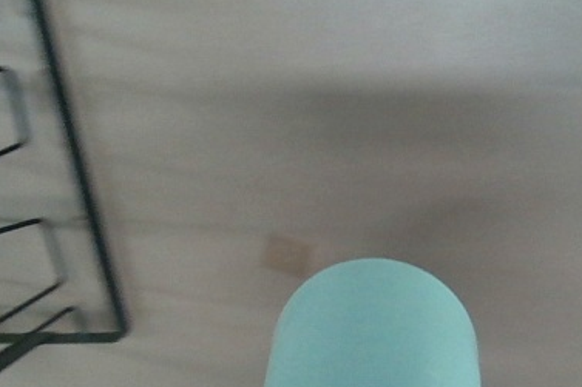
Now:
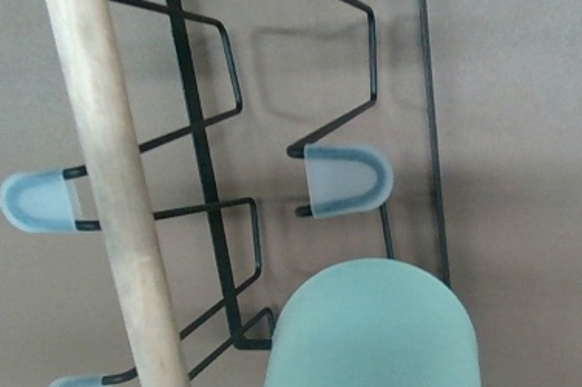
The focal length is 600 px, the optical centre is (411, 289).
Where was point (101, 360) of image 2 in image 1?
out of view
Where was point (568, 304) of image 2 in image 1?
[216, 312]
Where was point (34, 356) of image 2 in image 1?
out of view
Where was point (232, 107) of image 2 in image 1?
out of view
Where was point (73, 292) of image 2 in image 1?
out of view
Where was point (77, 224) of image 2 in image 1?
out of view
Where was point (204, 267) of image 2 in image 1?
out of view
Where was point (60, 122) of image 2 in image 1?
out of view
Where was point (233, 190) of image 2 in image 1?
out of view
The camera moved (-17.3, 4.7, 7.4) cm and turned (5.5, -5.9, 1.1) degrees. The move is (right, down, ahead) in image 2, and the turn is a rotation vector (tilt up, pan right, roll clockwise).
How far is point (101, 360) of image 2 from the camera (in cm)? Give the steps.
Match in image 1: out of view, so can't triangulate
Depth ≈ 38.9 cm
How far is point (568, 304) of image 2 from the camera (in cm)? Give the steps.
Match in image 1: (216, 312)
Lens distortion: small
Corrected for the turn = (216, 312) rotated by (-5.5, 5.9, -1.1) degrees = (282, 372)
Disparity in x = 282 − 568 = -286 px
Pixels from centre = 282 − 411 = -129 px
Depth = (focal length × move right − pixels from centre × move ahead) / disparity = (600 × (-17.3) − (-129) × 7.4) / (-286) = (-10380 − (-954.6)) / (-286) = -9425.4 / (-286) = 33.0 cm
